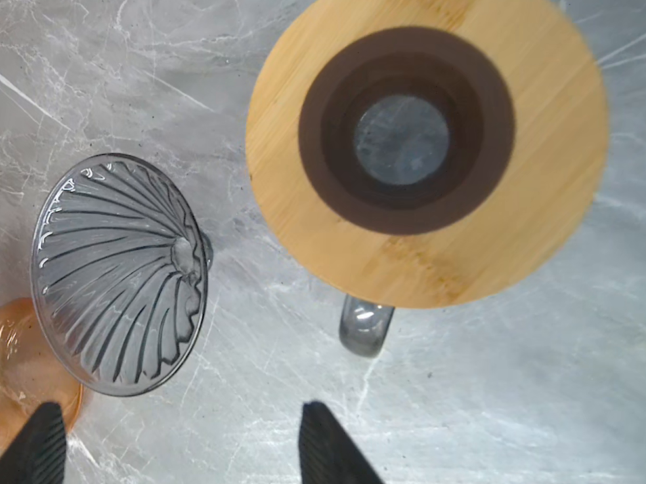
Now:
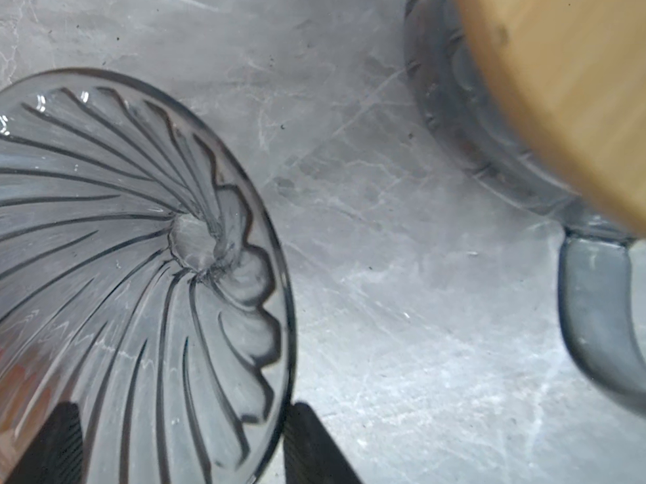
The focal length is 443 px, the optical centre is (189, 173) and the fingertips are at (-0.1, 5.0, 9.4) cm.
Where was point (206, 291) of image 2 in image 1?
[185, 286]
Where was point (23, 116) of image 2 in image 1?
[99, 170]
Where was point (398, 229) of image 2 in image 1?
[300, 261]
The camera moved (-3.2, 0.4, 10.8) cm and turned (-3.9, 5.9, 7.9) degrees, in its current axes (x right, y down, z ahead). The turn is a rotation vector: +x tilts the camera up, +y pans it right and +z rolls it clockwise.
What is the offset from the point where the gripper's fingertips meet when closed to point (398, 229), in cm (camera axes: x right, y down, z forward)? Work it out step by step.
Same point in image 1: (300, 261)
Lens distortion: small
With the camera's turn undone = (300, 261) rotated by (3.9, -5.9, -7.9) degrees = (260, 216)
Parallax in x = 260 - 398 = -138 px
Pixels from centre = 260 - 189 = 71 px
Depth = (focal length · move right - pixels from centre · move ahead) / parallax = (443 · (-3.2) - 71 · 10.8) / (-138) = (-1417.6 - 766.8) / (-138) = -2184.4 / (-138) = 15.8 cm
Right of the camera = (x - centre x) · depth / focal length = (398 - 189) · 15.8 / 443 = 7.5 cm
Down from the camera = (y - centre y) · depth / focal length = (229 - 173) · 15.8 / 443 = 2.0 cm
From the fingertips = (right, down, depth) - fingertips = (7.5, 2.0, 15.8) - (-0.1, 5.0, 9.4) = (7.6, -3.0, 6.4) cm
Between the fingers? no
